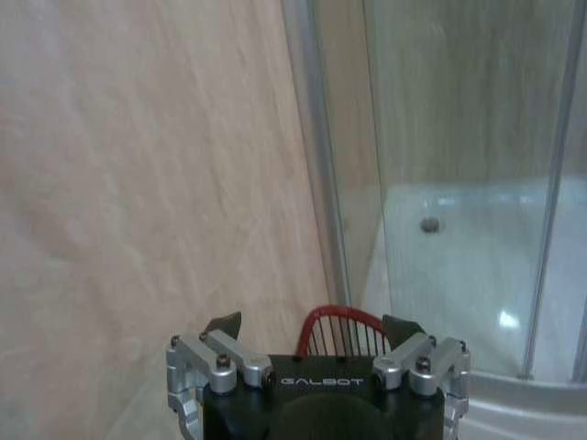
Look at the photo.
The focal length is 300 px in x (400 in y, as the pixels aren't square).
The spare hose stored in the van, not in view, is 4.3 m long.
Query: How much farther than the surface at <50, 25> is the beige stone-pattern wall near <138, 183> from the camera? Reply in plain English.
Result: Something like 56 millimeters.
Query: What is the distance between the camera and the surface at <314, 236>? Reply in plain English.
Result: Maybe 582 millimeters.
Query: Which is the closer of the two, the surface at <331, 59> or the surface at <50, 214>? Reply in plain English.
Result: That would be the surface at <50, 214>.
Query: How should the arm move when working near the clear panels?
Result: Slowly, without knocking the glass
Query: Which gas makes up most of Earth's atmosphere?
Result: Nitrogen
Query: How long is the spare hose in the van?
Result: 4.3 m
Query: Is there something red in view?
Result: Yes, a curved red rim
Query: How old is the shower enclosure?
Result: I can't tell its age from the photo.
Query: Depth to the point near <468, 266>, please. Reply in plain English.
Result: I'd estimate 559 millimeters.
